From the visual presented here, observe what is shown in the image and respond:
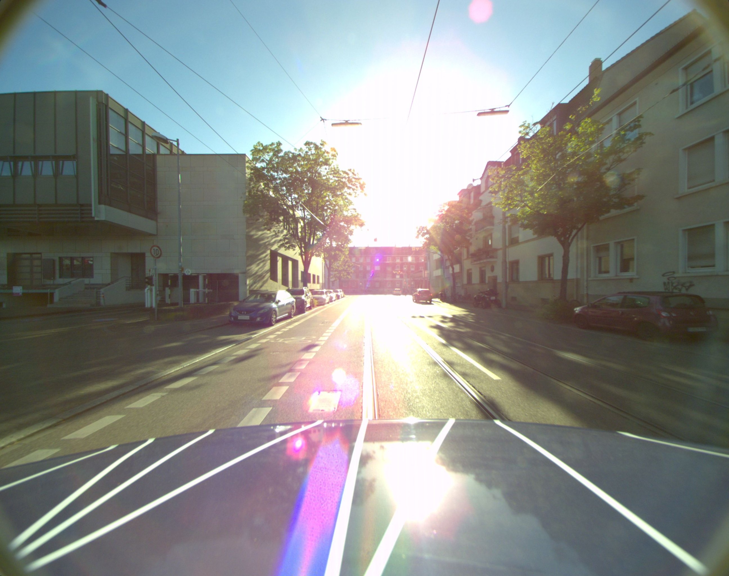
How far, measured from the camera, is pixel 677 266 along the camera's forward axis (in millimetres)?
9928

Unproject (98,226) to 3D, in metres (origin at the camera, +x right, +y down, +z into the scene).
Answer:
(-20.46, -4.91, 19.54)

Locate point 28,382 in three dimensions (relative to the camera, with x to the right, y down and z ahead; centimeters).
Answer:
(-617, 166, 468)

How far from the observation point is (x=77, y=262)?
21303mm

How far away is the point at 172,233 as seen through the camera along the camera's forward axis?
64.0ft

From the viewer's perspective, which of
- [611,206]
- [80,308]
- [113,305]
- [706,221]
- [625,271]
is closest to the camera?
[706,221]

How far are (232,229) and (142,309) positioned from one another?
25.9 ft

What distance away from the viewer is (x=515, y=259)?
2091cm

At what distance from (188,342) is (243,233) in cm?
1347

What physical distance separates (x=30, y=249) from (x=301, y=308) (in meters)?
22.5

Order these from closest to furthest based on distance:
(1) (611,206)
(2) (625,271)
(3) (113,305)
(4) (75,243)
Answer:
(1) (611,206), (2) (625,271), (3) (113,305), (4) (75,243)

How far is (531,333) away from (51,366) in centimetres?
1339

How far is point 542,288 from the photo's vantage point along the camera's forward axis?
57.7 ft

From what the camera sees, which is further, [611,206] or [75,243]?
[75,243]

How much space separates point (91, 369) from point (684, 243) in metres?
18.9

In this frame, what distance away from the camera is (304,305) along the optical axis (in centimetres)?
1598

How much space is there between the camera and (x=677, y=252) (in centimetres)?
990

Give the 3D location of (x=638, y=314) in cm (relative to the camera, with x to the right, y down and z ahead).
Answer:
(843, 74, 793)

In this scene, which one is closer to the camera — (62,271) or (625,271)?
(625,271)

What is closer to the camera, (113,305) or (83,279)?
(113,305)

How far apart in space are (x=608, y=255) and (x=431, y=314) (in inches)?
365

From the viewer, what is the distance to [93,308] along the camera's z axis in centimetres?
1564

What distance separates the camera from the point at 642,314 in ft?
25.7
